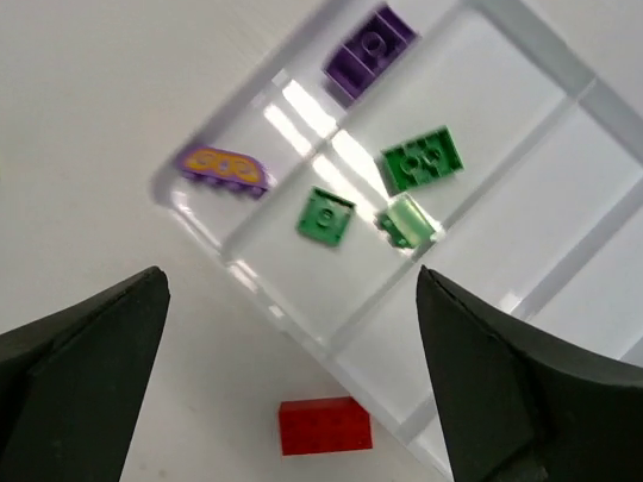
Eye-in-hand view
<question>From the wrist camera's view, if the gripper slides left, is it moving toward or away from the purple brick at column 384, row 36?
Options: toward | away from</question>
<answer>away from</answer>
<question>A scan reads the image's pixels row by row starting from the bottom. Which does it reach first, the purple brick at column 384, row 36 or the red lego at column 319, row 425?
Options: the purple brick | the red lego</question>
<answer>the red lego</answer>
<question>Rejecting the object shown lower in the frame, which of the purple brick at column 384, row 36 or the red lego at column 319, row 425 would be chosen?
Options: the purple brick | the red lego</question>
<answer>the purple brick</answer>
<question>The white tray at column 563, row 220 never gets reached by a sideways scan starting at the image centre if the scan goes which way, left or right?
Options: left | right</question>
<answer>left</answer>
